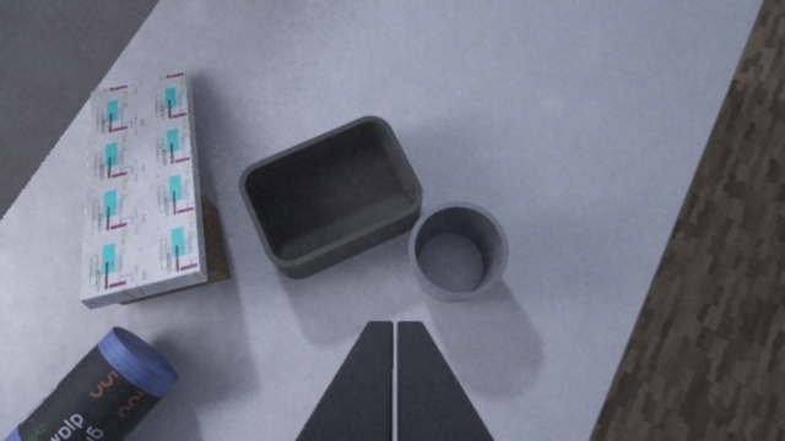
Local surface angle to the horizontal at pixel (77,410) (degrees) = 5°
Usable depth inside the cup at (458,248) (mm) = 64 mm
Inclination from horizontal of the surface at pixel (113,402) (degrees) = 31°
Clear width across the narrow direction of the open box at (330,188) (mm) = 85 mm
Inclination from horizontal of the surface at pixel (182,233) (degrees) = 18°
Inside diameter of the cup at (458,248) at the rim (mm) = 68 mm
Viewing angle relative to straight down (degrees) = 16°
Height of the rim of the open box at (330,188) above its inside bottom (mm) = 51 mm
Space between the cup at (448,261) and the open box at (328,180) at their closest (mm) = 10 mm
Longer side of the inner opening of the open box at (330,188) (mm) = 127 mm
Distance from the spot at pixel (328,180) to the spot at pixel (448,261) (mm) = 132 mm
